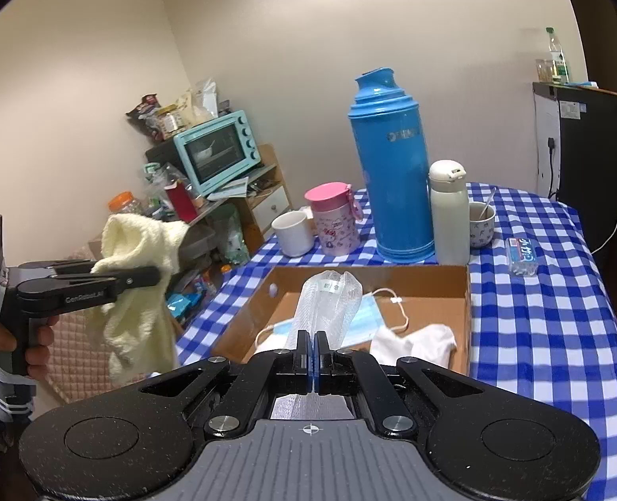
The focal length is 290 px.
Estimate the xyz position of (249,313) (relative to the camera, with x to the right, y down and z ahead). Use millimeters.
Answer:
(-96, 101, 469)

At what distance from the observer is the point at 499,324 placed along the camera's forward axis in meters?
0.356

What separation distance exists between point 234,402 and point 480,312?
0.431 metres

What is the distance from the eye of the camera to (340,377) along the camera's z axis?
0.091m

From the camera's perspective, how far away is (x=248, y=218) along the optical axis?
4.360ft

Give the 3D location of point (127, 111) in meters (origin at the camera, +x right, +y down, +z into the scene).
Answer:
(-0.850, -0.671, 1.096)

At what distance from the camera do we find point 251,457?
45 millimetres

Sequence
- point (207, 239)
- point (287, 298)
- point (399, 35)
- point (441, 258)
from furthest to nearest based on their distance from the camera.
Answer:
point (207, 239)
point (399, 35)
point (287, 298)
point (441, 258)

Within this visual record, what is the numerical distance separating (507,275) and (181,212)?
3.384 feet

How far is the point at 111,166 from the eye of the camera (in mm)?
1068

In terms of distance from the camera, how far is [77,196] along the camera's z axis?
93.7 cm

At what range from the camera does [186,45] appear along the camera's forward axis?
4.095ft

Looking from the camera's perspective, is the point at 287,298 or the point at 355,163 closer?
the point at 287,298

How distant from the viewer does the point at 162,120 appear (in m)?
1.056

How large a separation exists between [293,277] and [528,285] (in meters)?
0.419

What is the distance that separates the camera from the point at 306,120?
1.272 meters

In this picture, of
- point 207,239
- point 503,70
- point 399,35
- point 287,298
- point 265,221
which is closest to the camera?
point 287,298

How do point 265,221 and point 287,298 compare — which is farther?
point 265,221

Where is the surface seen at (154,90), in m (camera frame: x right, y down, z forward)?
(-0.784, -0.833, 1.207)

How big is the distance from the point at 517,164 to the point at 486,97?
0.969ft

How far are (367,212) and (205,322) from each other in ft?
1.617

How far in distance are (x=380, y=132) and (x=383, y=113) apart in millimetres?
32

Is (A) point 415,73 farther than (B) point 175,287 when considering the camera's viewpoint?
No
